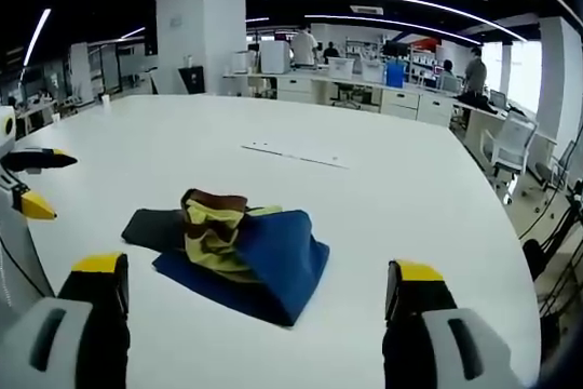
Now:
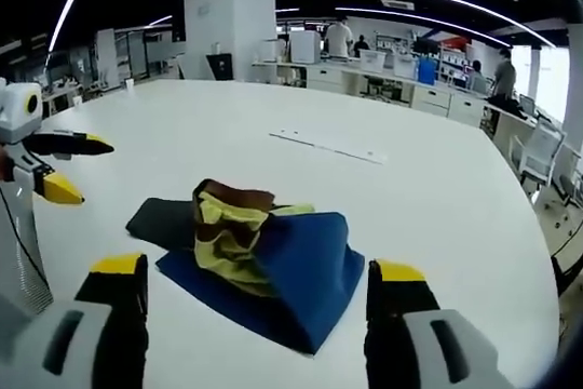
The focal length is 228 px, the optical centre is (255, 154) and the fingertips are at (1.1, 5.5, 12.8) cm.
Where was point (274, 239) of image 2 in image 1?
[249, 234]
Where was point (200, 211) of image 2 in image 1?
[188, 215]
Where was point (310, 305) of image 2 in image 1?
[284, 286]
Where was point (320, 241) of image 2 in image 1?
[287, 234]
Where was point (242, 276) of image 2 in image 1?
[226, 266]
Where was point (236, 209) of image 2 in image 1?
[217, 211]
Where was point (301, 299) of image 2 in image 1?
[277, 282]
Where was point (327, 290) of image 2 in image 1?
[297, 273]
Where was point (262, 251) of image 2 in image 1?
[241, 244]
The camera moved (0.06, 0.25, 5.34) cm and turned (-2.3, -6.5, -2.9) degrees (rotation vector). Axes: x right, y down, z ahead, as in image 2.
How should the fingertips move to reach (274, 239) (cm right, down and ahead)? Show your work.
In image 1: (249, 234)
Lens distortion: small
Corrected for the turn = (249, 234) rotated by (2.3, 6.5, 2.9) degrees = (271, 224)
Disparity in y = 224 - 239 = -15 px
Pixels from centre = 224 - 154 = 70 px
Depth = (focal length * move down - pixels from centre * move ahead) / disparity = (228 * 0.25 - 70 * 5.34) / (-15) = (57 - 373.8) / (-15) = -316.8 / (-15) = 21.1 cm
Right of the camera ~ 1.8 cm
Down from the camera ~ 8.3 cm
From the fingertips = (right, down, depth) - fingertips = (1.8, 8.3, 21.1) - (1.1, 5.5, 12.8) = (0.7, 2.8, 8.3) cm
Between the fingers? no
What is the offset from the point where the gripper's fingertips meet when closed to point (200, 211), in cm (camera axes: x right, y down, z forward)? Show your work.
In image 1: (188, 215)
Lens distortion: too large to triangulate
Depth ~ 21.9 cm
Right of the camera ~ -5.5 cm
Down from the camera ~ 5.7 cm
From the fingertips = (right, down, depth) - fingertips = (-5.5, 5.7, 21.9) - (1.1, 5.5, 12.8) = (-6.6, 0.2, 9.1) cm
Between the fingers? no
